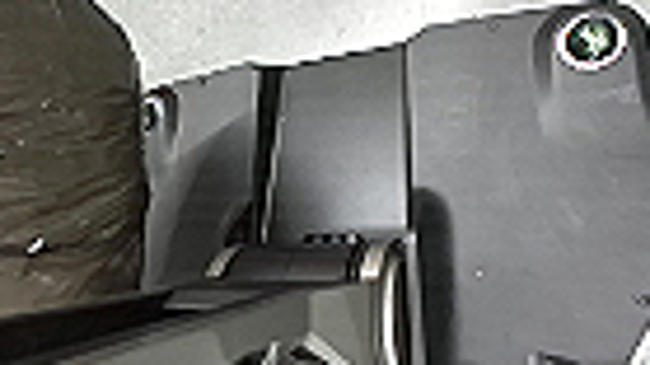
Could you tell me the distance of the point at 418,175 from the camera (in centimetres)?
41.4

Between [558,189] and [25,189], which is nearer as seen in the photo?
[25,189]

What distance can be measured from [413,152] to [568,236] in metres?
0.157

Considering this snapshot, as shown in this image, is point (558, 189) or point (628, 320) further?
point (558, 189)

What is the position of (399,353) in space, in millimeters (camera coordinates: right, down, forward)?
(58, 132, 329)

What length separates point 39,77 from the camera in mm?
298

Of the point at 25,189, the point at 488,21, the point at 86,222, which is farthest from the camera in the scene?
the point at 488,21

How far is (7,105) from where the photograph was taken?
0.289m

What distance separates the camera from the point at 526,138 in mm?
379

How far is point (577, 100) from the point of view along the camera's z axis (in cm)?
36.4

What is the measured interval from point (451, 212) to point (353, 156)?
140 millimetres

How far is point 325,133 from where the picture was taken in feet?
1.687

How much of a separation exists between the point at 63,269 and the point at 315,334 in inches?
8.06

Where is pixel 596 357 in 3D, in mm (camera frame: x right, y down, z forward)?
(213, 138, 325)

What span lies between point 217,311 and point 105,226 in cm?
19.8

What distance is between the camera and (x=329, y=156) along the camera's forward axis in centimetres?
50.1

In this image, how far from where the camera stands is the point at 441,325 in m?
0.375

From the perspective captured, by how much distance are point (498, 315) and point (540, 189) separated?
117mm

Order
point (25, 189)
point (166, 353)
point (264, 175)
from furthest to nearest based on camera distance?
point (264, 175)
point (25, 189)
point (166, 353)

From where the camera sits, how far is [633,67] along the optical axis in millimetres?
347

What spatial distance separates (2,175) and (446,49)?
39.2cm

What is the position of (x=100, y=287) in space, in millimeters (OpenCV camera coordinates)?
(-179, 84, 350)

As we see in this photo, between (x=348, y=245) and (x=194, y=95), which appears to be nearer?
(x=348, y=245)
